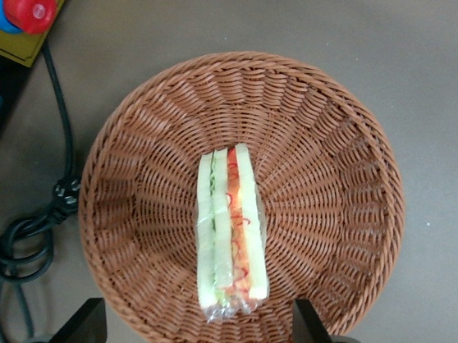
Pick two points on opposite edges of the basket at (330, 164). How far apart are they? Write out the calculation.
Physical span ≈ 29.1 cm
Edges: (97, 281), (385, 137)
Span in the image = √((385 − 97)² + (281 − 137)²) = 322 px
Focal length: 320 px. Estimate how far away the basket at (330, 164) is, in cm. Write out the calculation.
Distance = focal length × physical span ÷ span in the image = 320 × 29.1 ÷ 322 = 28.9 cm
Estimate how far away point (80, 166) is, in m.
0.341
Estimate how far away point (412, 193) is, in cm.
33.1
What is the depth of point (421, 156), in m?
0.326
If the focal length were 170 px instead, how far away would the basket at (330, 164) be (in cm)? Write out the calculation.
Distance = focal length × physical span ÷ span in the image = 170 × 29.1 ÷ 322 = 15.4 cm
